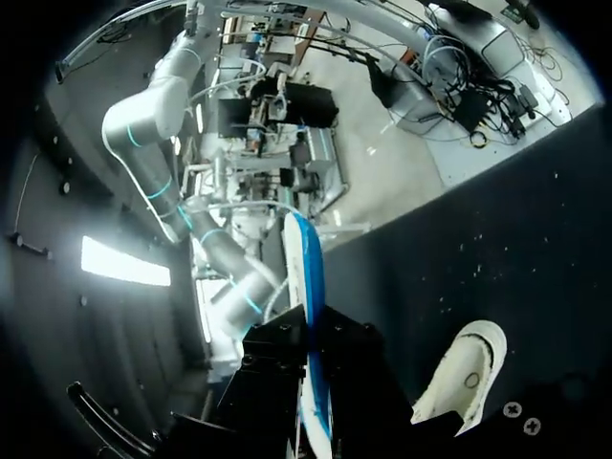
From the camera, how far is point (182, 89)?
The camera is 27 cm from point (182, 89).

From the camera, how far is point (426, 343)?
The camera is 25 cm from point (426, 343).

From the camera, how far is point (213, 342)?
The camera is 446 cm from point (213, 342).

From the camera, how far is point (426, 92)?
The camera is 61 cm from point (426, 92).

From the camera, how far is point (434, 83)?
The camera is 54 cm from point (434, 83).

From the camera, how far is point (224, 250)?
The camera is 42 cm from point (224, 250).

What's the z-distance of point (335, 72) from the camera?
Maybe 173 cm.

